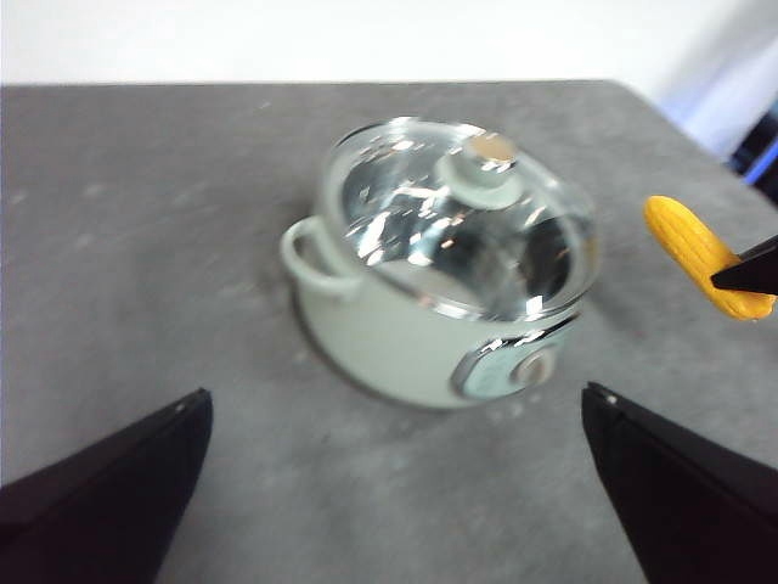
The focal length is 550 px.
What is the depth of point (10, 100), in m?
0.614
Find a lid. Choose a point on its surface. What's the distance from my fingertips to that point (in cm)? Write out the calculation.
Where the fingertips would meet: pixel (397, 404), depth ≈ 13.3 cm
Lid: pixel (435, 248), depth ≈ 57.0 cm
Ahead = object depth − fingertip depth = 57.0 − 13.3 = 43.7 cm
Right of the fingertips ≈ 3.9 cm
Down from the fingertips ≈ -7.2 cm
Straight-line distance = √(ahead² + right² + down²) = √(43.7² + 3.9² + (-7.2)²) = 44.5 cm
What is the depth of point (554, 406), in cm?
51.9
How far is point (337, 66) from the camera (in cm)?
80.4
